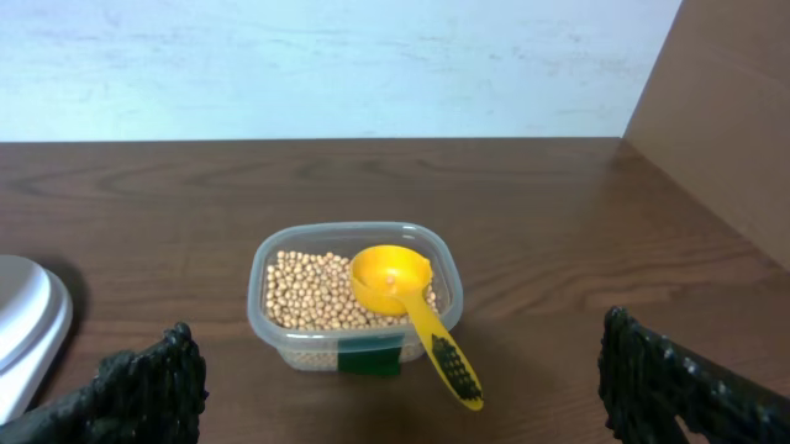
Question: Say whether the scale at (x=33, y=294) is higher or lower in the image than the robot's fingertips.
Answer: Higher

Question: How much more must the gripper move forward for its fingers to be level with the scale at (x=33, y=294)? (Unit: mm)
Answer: 183mm

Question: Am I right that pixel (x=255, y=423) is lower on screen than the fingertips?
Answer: Yes

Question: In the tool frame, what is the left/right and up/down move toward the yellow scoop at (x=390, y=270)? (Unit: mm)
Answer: Left by 2mm; down by 111mm

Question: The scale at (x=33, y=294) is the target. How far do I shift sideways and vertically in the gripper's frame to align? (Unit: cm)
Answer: Left by 28cm; down by 11cm

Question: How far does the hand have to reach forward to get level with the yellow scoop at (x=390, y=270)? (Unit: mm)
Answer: 222mm

